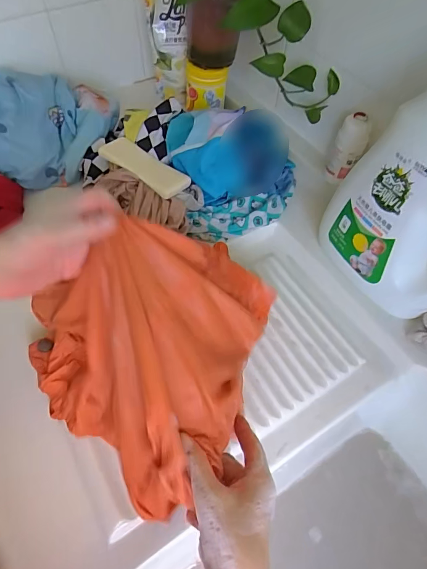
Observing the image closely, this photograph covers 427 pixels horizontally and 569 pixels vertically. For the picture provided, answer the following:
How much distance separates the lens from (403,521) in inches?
18.58

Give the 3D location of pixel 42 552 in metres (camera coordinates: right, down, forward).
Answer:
(-0.155, 0.242, 0.338)

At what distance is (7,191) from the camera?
512mm

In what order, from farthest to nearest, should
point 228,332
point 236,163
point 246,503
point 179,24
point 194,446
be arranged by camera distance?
point 179,24
point 236,163
point 228,332
point 194,446
point 246,503

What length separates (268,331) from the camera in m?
0.462

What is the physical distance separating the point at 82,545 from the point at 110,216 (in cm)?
29.4

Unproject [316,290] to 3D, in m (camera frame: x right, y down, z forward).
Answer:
(0.144, 0.008, 0.523)

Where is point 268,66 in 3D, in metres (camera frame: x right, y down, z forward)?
(0.079, -0.312, 0.536)

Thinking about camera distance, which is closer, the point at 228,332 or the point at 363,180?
the point at 228,332

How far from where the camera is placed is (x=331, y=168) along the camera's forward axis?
0.553m

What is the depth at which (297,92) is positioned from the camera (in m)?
0.587

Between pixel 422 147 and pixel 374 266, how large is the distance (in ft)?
0.473

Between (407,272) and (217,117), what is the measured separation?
32.4 centimetres

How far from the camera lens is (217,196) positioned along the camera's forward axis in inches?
20.55

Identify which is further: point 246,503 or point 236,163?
point 236,163

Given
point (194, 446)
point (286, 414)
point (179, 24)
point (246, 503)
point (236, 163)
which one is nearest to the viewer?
point (246, 503)

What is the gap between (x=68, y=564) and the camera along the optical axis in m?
0.329

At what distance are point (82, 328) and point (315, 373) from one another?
0.267m

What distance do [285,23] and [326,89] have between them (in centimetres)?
10.7

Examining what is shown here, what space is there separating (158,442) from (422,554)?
15.66 inches

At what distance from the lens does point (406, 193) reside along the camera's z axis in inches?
14.76

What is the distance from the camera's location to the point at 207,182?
20.48 inches
